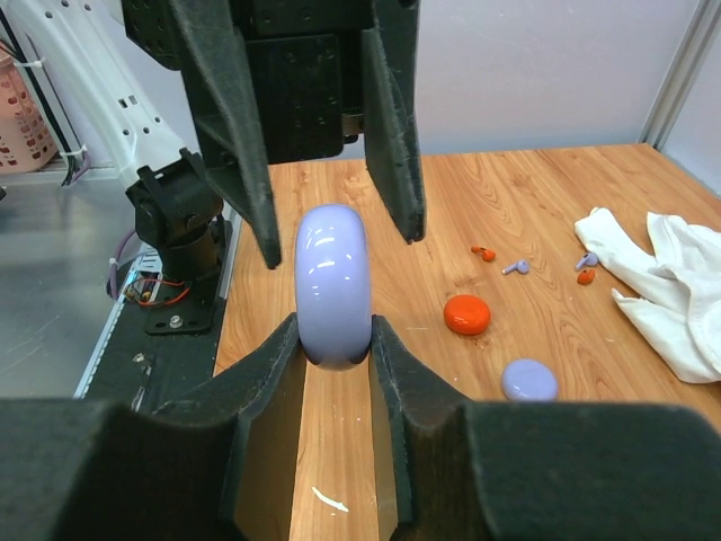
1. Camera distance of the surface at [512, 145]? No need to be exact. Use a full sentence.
The estimated depth of the surface at [512, 145] from the camera is 80 centimeters.
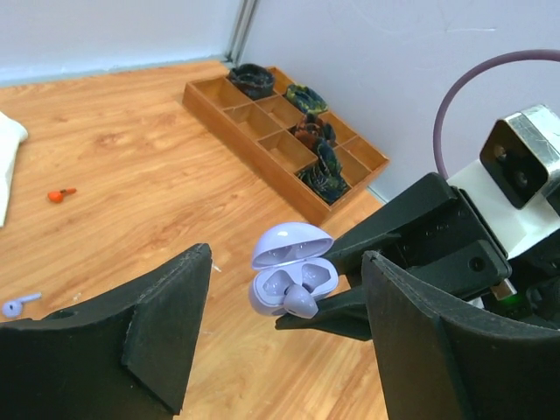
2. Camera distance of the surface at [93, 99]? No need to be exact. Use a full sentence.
The estimated depth of the surface at [93, 99] from the camera is 56 centimeters.
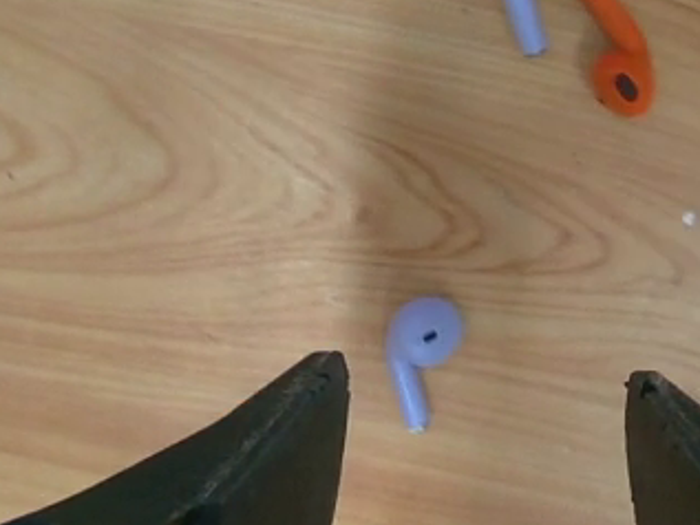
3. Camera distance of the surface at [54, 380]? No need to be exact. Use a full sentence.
The estimated depth of the surface at [54, 380] from the camera is 22 centimeters.
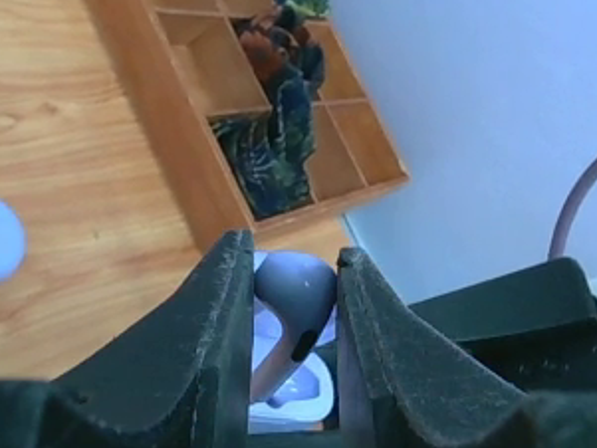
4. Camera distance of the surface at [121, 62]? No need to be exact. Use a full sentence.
The estimated depth of the surface at [121, 62] from the camera is 55 centimeters.
